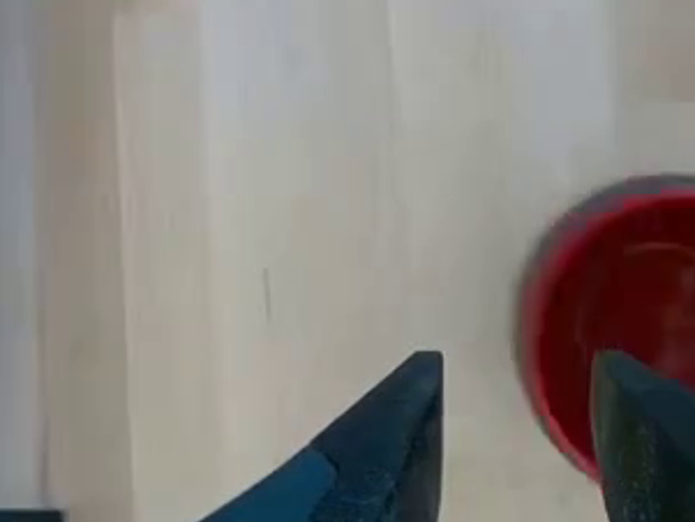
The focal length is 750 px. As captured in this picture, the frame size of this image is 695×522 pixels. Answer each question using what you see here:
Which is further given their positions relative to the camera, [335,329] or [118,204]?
[118,204]

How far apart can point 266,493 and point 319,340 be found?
0.903ft

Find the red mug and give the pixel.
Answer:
(691, 319)

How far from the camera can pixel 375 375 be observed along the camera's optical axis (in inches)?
13.07

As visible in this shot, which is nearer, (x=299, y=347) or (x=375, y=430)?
(x=375, y=430)

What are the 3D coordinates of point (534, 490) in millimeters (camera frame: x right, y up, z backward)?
(78, -96, -306)

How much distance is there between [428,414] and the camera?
3.29 inches

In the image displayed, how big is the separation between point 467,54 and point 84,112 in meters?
0.193

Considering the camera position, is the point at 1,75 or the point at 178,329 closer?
the point at 178,329

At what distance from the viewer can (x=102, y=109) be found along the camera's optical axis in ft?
1.258

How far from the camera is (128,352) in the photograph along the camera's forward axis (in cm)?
37.4

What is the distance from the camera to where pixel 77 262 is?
0.385m

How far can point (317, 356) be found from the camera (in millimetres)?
341

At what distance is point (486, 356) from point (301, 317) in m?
0.086

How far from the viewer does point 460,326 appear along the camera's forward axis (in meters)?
0.319

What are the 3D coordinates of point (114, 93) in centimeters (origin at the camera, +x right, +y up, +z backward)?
(-11.2, 8.2, -38.1)

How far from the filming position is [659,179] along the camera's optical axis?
0.965ft

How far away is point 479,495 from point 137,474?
0.538ft
